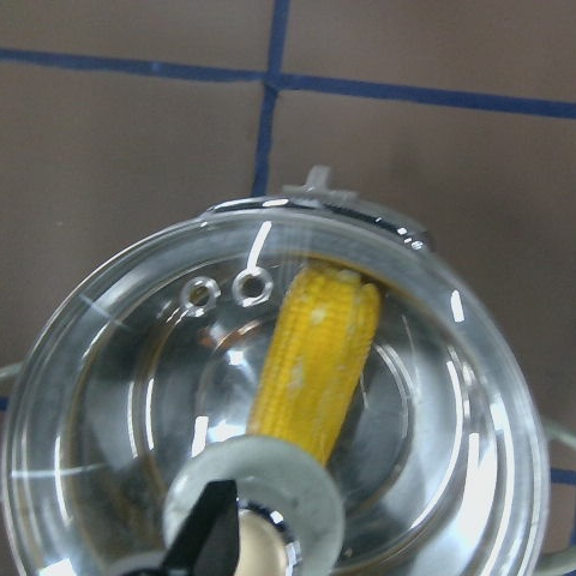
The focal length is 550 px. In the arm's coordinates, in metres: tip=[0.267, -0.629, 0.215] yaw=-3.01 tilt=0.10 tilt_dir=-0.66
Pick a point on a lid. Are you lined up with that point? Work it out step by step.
Lid: pixel (214, 333)
Spot straight below the gripper: (404, 381)
Offset right in the picture ≈ -0.109 m
Offset up in the picture ≈ 0.031 m
Picture right, in the arm's axes = (cos(yaw), sin(yaw)) = (cos(-3.01), sin(-3.01)) = (-0.991, -0.131)
Picture up, in the arm's axes = (-sin(yaw), cos(yaw)) = (0.131, -0.991)
Move = offset right * picture right + offset up * picture up = -0.109 * (-0.991, -0.131) + 0.031 * (0.131, -0.991) = (0.112, -0.016) m
Goal = tip + move = (0.267, -0.629) + (0.112, -0.016) = (0.379, -0.645) m
Distance to move = sqrt(0.112^2 + (-0.016)^2) = 0.113 m
Lined up (within 0.02 m)? 0.113 >= 0.02, so no
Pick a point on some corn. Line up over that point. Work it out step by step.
Corn: pixel (329, 312)
Spot straight below the gripper: (404, 381)
Offset right in the picture ≈ -0.037 m
Offset up in the picture ≈ 0.044 m
Picture right, in the arm's axes = (cos(yaw), sin(yaw)) = (cos(-3.01), sin(-3.01)) = (-0.991, -0.131)
Picture up, in the arm's axes = (-sin(yaw), cos(yaw)) = (0.131, -0.991)
Move = offset right * picture right + offset up * picture up = -0.037 * (-0.991, -0.131) + 0.044 * (0.131, -0.991) = (0.042, -0.039) m
Goal = tip + move = (0.267, -0.629) + (0.042, -0.039) = (0.309, -0.668) m
Distance to move = sqrt(0.042^2 + (-0.039)^2) = 0.057 m
Lined up before the move (within 0.02 m)? 0.057 >= 0.02, so no
